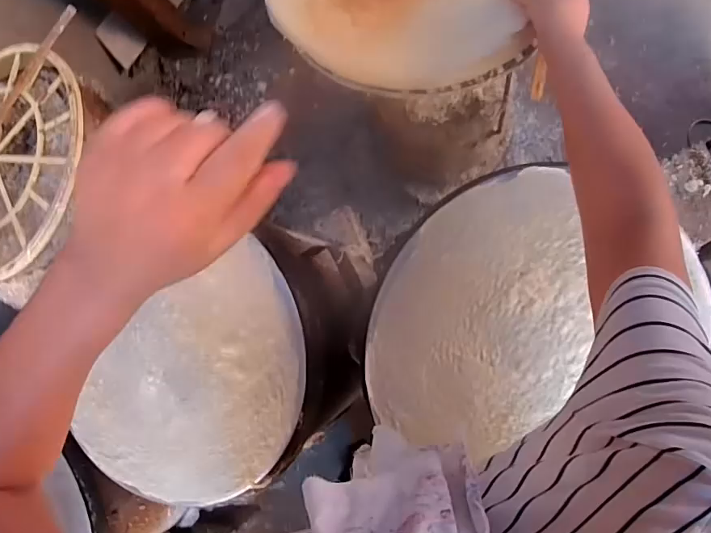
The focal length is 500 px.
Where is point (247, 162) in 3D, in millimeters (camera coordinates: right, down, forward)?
(-49, -48, 220)

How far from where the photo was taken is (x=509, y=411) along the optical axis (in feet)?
1.557

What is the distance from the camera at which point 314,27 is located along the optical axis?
0.521m

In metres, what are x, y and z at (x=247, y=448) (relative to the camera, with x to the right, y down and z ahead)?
(-0.110, 0.201, 0.507)

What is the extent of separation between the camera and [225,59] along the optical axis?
1.474 metres

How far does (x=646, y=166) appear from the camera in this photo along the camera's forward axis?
32.8cm

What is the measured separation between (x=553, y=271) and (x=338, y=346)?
1.100 feet

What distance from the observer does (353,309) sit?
61.4 centimetres

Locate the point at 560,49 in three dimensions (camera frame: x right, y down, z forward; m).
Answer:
(0.197, -0.190, 0.401)

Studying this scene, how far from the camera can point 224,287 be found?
518 mm

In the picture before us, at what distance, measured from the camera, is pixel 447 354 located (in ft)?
1.626

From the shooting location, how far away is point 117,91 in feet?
4.539

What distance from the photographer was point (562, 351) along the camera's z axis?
465 mm

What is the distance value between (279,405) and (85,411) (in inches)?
10.89
